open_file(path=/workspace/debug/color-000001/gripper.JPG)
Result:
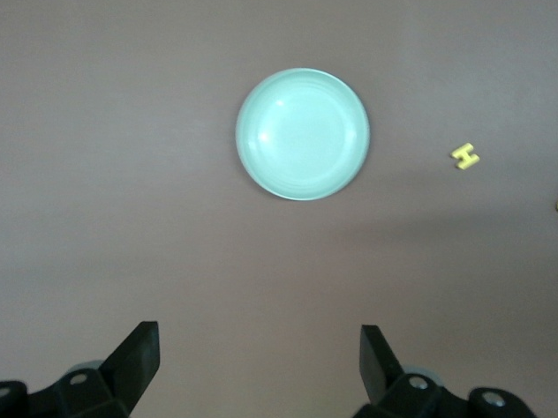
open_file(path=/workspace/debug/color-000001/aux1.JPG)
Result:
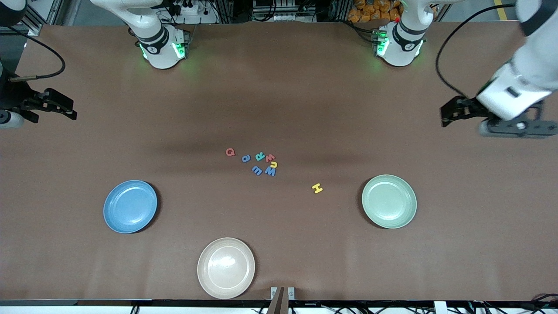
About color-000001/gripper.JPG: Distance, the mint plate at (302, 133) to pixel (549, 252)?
about 0.458 m
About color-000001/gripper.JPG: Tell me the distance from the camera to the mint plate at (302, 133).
about 0.549 m
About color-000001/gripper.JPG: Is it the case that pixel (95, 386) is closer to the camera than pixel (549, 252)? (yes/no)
yes
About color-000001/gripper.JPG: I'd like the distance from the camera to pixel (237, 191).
about 0.574 m
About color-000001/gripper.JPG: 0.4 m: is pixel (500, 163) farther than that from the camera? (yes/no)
yes
